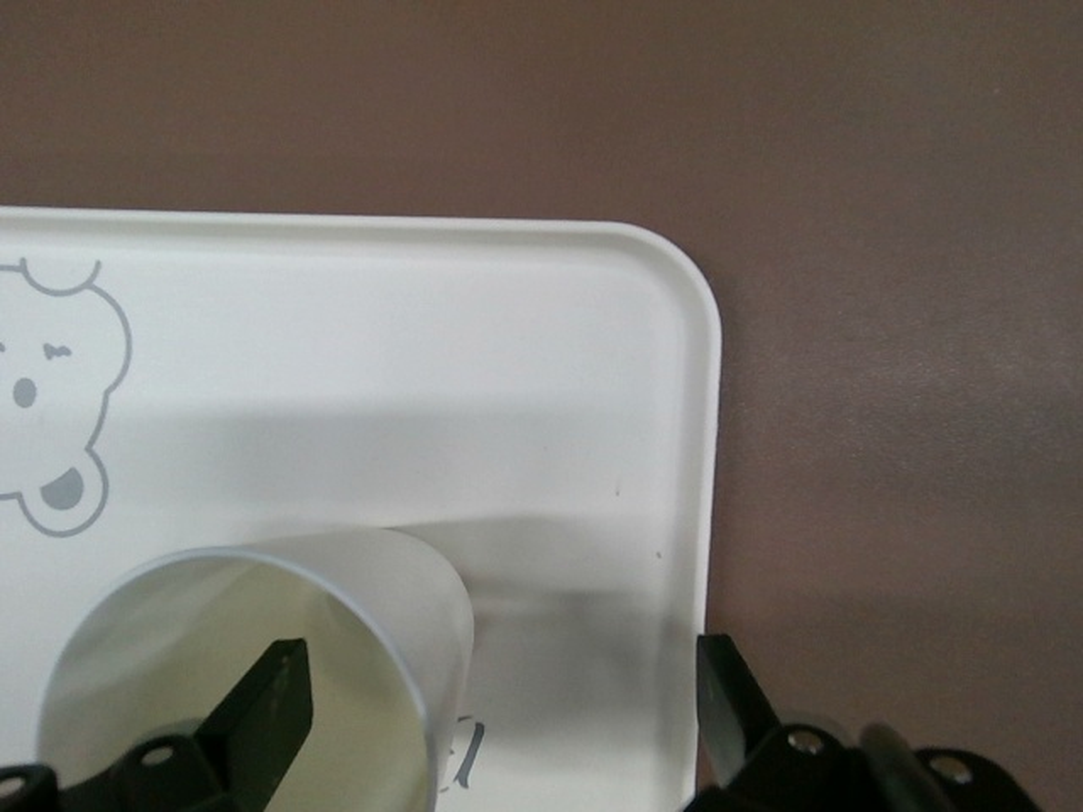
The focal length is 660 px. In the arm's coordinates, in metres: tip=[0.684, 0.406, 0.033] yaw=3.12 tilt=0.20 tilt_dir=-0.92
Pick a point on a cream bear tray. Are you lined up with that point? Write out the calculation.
Cream bear tray: at (494, 389)
Spot straight below the gripper: (521, 612)
Gap right in the picture: about -0.006 m
Gap up in the picture: about 0.067 m
Picture right, in the arm's axes = (cos(yaw), sin(yaw)) = (cos(3.12), sin(3.12)) = (-1.000, 0.022)
Picture up, in the arm's axes = (-sin(yaw), cos(yaw)) = (-0.022, -1.000)
Move = gap right * picture right + gap up * picture up = -0.006 * (-1.000, 0.022) + 0.067 * (-0.022, -1.000) = (0.005, -0.067) m
Target = tip + move = (0.684, 0.406) + (0.005, -0.067) = (0.689, 0.339) m
Length of the move = sqrt(0.005^2 + (-0.067)^2) = 0.067 m
Lined up (within 0.02 m)? 0.067 >= 0.02, so no
